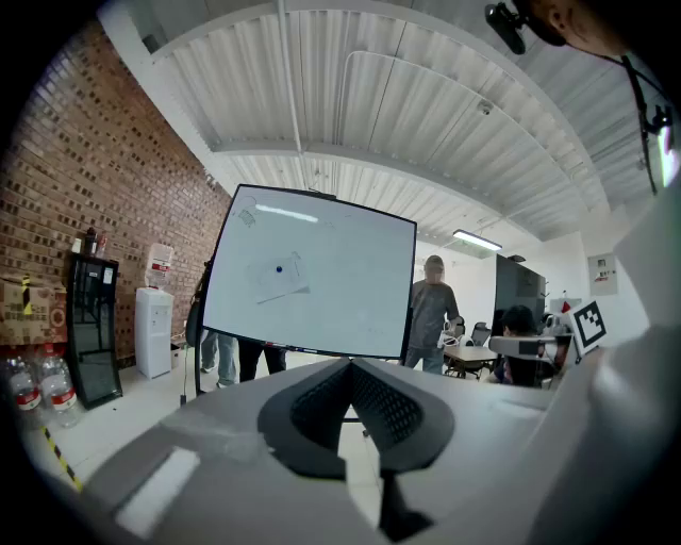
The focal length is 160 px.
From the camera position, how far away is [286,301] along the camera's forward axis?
31.39 inches

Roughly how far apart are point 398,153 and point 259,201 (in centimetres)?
164.7

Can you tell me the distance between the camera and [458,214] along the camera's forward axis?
7.455ft

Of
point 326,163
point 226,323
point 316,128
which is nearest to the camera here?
point 226,323

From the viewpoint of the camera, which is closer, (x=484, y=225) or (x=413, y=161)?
(x=413, y=161)

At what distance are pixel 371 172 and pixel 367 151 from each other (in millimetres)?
331

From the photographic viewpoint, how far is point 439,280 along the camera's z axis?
1279 mm

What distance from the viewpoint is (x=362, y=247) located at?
893 mm

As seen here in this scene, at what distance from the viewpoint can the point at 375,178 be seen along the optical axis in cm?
196.9

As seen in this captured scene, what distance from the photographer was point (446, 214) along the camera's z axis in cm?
237.1

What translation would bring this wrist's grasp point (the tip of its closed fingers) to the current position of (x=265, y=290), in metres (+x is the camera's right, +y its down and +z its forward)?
(-0.408, 0.029, 0.674)

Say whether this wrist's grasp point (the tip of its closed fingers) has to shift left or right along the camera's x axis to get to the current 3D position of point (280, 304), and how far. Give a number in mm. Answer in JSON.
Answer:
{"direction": "left", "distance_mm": 329}

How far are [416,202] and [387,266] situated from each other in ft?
6.51

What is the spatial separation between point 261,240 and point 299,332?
53.4 centimetres

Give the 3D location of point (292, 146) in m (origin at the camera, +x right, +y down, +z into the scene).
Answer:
(-0.577, -1.464, 1.506)

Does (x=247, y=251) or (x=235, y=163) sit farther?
(x=235, y=163)

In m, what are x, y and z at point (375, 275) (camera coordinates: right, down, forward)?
(0.183, 0.005, 0.892)

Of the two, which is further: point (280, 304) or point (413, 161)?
point (413, 161)

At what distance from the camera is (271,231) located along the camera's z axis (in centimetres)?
81.4

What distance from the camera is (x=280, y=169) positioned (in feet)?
6.63

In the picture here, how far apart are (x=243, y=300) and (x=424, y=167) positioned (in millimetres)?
2284

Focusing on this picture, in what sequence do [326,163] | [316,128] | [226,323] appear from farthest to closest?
[326,163] → [316,128] → [226,323]

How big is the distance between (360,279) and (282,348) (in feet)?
1.84

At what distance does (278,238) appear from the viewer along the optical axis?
0.82 m

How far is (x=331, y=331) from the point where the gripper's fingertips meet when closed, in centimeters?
76.0

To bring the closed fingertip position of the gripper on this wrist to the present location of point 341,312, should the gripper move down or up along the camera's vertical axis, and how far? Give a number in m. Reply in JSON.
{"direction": "down", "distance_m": 0.151}

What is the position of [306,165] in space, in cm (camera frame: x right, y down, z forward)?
(-47.9, -146.8, 189.7)
